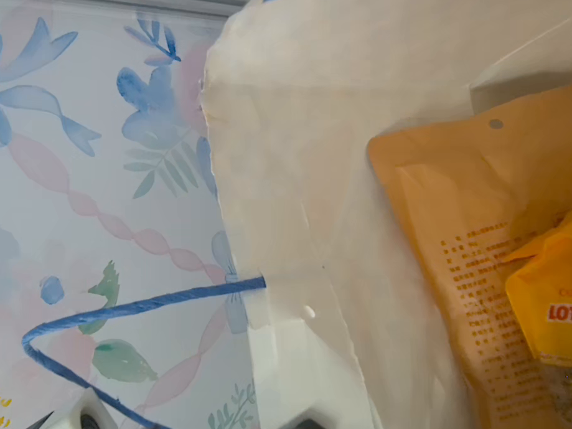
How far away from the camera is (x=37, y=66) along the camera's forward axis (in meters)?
0.486

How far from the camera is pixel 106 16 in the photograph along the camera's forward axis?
1.776 feet

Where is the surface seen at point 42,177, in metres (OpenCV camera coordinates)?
(-0.302, -0.042, 0.475)

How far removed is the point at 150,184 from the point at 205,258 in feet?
0.409

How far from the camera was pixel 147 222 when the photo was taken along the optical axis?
546 millimetres

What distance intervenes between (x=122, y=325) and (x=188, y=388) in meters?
0.122

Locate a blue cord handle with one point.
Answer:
(145, 303)

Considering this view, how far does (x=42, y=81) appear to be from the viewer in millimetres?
488

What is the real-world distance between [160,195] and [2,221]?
198mm

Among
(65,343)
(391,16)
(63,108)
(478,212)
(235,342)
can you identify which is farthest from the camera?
(235,342)

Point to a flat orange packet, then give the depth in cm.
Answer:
[494,202], 22.7 cm

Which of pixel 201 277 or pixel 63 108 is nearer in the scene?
pixel 63 108

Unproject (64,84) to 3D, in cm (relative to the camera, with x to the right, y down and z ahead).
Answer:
(-28.8, -15.8, 50.2)

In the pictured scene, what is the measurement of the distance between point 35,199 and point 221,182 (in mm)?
386

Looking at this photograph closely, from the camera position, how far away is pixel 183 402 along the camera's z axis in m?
0.542

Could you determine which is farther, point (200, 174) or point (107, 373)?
point (200, 174)

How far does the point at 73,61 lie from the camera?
51.2cm

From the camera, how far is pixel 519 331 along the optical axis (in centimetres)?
23.2

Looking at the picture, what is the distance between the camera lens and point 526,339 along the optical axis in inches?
8.95
